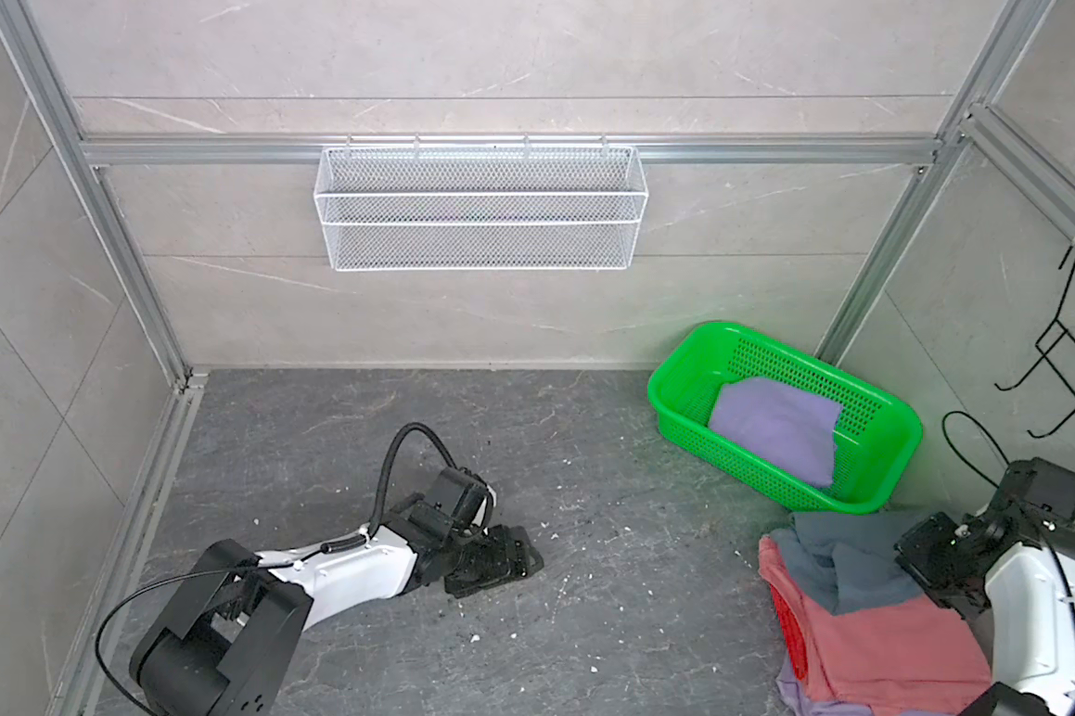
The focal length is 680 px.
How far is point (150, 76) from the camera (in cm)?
87.3
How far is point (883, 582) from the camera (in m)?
0.77
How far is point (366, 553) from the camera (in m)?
0.62
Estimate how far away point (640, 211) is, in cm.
88.4
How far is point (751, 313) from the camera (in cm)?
117.9
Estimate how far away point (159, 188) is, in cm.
99.3
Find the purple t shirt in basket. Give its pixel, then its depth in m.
(789, 432), 1.107 m
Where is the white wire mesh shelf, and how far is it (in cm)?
(371, 201), 92.0 cm
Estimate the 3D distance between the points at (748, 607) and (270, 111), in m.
0.94
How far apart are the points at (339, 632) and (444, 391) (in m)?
0.46
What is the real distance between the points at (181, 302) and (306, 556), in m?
0.78
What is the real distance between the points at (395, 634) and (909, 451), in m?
0.80
